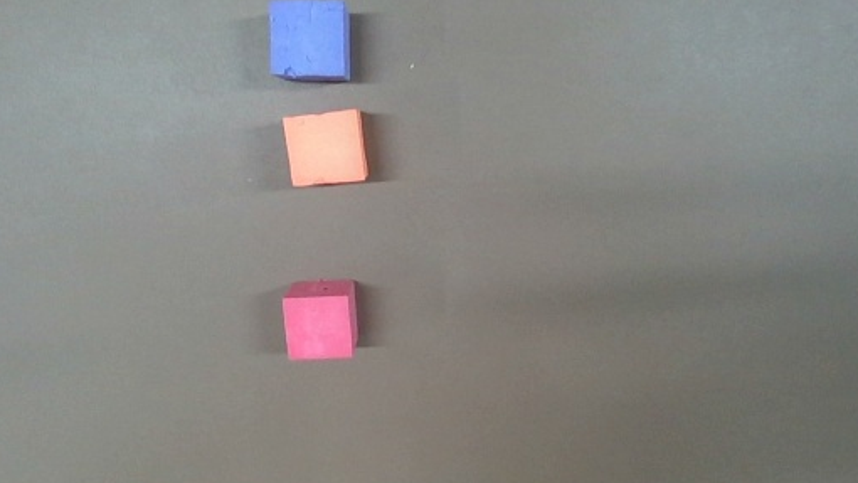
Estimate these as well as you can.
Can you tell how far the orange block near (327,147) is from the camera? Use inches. 22
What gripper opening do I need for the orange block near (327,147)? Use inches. 3
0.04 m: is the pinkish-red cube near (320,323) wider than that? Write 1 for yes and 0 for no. 1
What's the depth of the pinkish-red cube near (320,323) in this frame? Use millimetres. 590
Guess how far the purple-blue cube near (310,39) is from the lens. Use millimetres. 531
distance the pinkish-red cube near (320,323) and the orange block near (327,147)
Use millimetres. 157
